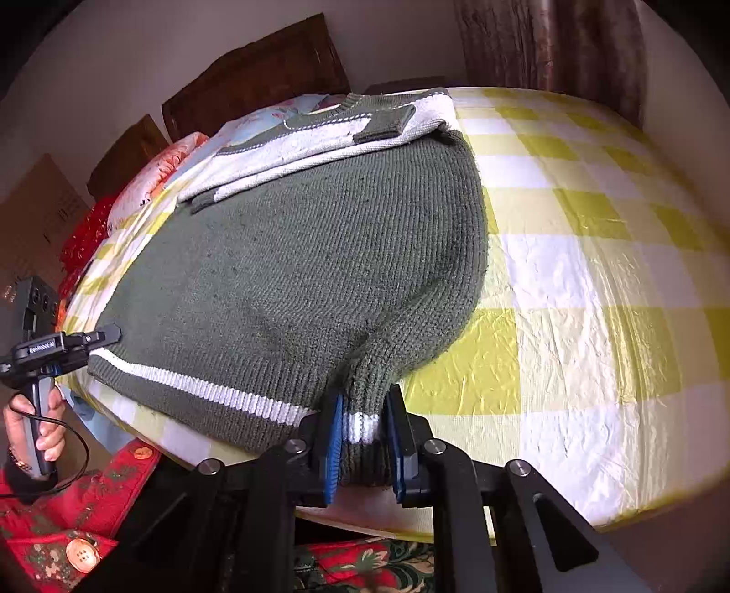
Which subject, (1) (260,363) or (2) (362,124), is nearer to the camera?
(1) (260,363)

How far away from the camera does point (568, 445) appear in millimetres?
92

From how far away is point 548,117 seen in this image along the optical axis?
24.9 cm

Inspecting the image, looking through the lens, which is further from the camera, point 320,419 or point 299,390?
point 299,390

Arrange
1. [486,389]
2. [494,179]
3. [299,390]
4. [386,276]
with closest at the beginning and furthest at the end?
[486,389]
[299,390]
[386,276]
[494,179]

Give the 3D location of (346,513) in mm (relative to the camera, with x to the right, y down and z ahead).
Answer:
(-8, 90, 107)

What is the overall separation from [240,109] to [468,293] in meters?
2.106

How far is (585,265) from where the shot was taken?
0.446 ft

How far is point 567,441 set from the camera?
0.093m

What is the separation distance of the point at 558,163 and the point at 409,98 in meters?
0.238

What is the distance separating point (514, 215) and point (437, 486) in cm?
18.2

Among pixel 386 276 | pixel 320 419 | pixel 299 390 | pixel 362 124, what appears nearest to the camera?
pixel 320 419

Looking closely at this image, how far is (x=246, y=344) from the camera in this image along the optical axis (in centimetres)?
16.8

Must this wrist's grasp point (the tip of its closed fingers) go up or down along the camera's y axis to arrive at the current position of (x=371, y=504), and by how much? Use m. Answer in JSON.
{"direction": "down", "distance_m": 0.048}

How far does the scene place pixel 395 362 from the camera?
4.89 inches

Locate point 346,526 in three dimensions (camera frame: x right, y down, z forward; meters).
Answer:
(-0.008, 0.098, 0.106)

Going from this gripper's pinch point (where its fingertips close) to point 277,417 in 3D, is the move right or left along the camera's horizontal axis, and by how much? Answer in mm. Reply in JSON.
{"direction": "left", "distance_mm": 46}

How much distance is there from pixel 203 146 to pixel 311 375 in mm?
1486

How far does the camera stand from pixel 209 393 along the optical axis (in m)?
0.157

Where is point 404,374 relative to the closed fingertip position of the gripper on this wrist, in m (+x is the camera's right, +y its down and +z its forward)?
(0.018, -0.010, 0.001)

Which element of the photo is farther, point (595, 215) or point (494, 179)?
point (494, 179)

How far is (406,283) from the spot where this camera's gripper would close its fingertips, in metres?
0.068

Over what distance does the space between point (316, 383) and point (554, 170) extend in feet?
0.865

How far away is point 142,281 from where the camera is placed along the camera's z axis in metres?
0.272

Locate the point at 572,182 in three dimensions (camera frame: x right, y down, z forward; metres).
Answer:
(0.184, -0.119, 0.174)

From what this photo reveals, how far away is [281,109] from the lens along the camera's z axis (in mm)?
1003

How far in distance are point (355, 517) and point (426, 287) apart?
0.404 ft
